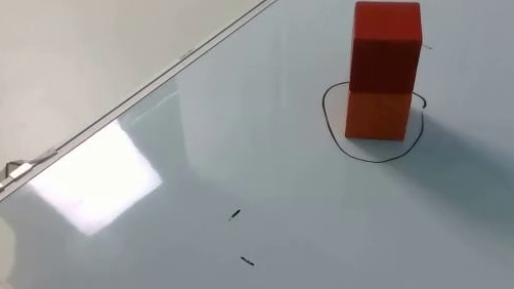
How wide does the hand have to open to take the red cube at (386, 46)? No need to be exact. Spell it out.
five centimetres

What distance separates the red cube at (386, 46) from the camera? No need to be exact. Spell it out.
forty-six centimetres

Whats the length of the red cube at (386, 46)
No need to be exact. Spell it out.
seven centimetres

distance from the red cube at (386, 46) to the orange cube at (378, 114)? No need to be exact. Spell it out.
six centimetres

